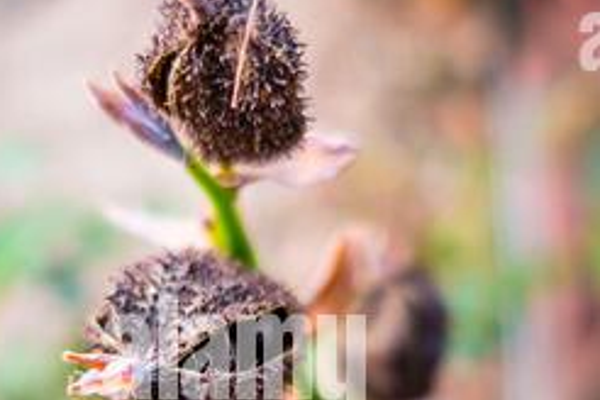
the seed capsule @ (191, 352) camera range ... 24 cm
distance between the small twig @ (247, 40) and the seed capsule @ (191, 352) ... 4 cm
